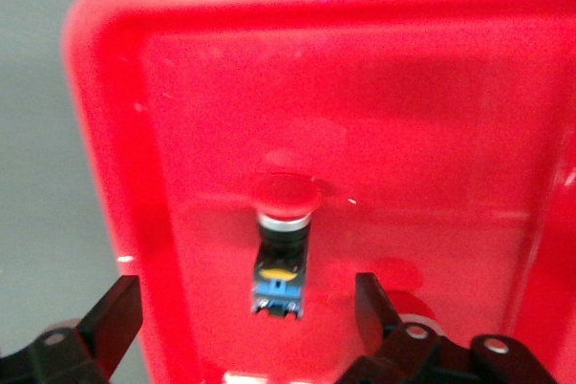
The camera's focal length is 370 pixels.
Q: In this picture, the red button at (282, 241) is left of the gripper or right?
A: Right.
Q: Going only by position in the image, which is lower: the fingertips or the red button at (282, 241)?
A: The fingertips.
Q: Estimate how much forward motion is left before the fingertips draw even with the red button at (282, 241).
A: Approximately 3.1 centimeters.
